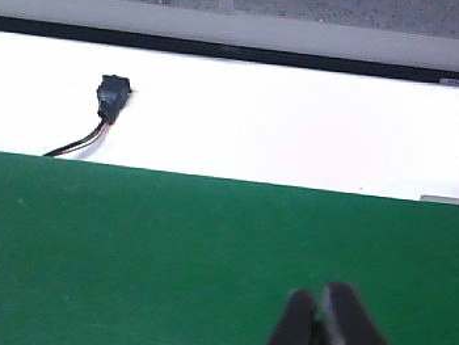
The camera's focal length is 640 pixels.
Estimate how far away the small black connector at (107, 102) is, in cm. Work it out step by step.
Real size ≈ 3.5 cm
Endpoints: (100, 117), (120, 78)
Apparent size = √((120 − 100)² + (117 − 78)²) = 44 px
Distance = focal length × real size ÷ apparent size = 640 × 3.5 ÷ 44 = 50.9 cm
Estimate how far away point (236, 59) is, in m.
0.541
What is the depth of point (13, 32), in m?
0.549
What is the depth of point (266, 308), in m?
0.325
